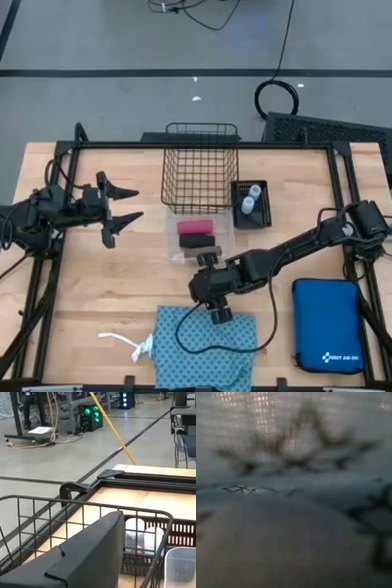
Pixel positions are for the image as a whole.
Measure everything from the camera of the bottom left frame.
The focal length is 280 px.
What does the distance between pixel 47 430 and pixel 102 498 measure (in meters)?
4.02

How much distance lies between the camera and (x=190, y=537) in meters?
0.49

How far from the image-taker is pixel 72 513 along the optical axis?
26.39 inches

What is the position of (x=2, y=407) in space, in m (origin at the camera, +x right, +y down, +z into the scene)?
(-1.733, -1.548, 5.693)

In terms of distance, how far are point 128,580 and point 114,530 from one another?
0.39 metres

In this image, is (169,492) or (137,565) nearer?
(137,565)

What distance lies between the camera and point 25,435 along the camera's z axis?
4540 mm

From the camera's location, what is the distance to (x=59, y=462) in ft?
11.66

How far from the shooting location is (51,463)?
355.0cm

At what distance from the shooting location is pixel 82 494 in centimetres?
72.9

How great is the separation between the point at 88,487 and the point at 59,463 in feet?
9.25

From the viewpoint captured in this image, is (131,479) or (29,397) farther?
(29,397)

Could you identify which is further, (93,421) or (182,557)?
(93,421)

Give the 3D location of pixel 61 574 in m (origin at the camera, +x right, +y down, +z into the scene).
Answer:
(-0.007, 0.018, 0.065)

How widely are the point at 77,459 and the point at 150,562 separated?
326.1 centimetres

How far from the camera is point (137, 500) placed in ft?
2.31

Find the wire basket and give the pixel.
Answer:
(15, 546)

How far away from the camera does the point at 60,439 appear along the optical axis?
14.796 ft
